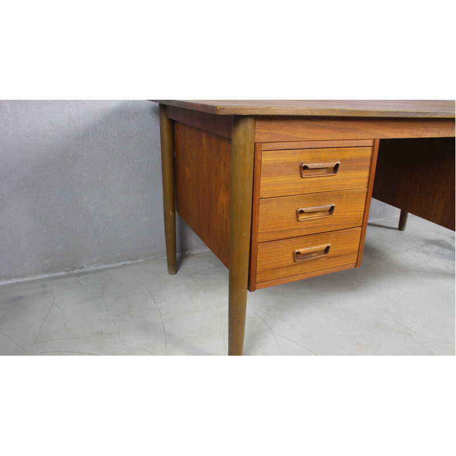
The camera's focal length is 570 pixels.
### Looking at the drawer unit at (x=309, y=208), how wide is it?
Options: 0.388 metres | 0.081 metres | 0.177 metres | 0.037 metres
0.388 metres

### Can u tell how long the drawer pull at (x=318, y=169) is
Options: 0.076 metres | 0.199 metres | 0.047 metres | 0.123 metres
0.123 metres

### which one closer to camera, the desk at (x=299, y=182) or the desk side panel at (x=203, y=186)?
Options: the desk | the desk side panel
the desk

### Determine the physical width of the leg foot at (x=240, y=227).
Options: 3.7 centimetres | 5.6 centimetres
5.6 centimetres

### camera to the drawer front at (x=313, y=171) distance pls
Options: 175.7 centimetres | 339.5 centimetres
175.7 centimetres

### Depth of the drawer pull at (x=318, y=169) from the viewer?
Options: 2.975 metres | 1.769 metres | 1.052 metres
1.769 metres

